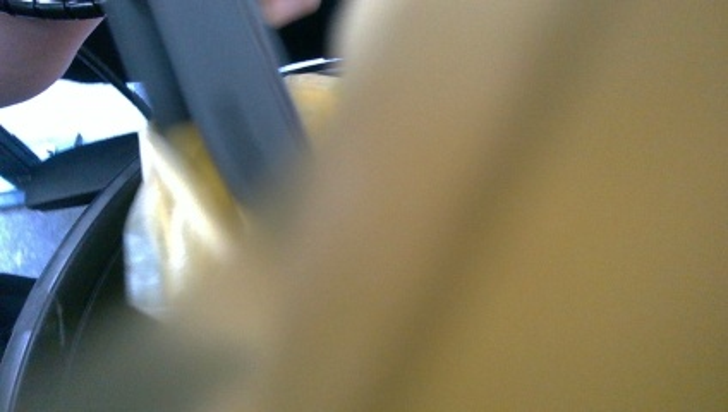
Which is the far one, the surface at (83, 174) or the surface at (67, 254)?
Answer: surface at (83, 174)
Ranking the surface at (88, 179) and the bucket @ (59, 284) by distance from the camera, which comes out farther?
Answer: surface at (88, 179)
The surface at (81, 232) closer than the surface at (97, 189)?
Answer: Yes
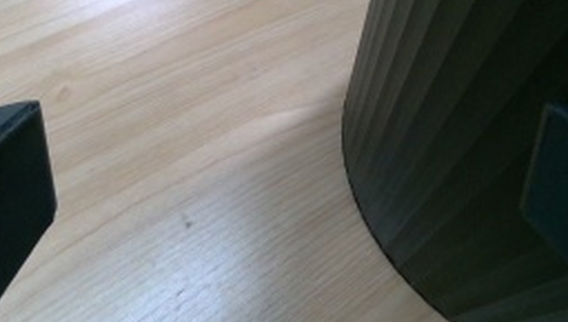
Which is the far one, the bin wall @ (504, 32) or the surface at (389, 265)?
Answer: surface at (389, 265)
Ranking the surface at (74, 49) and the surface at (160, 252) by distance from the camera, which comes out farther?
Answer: surface at (74, 49)
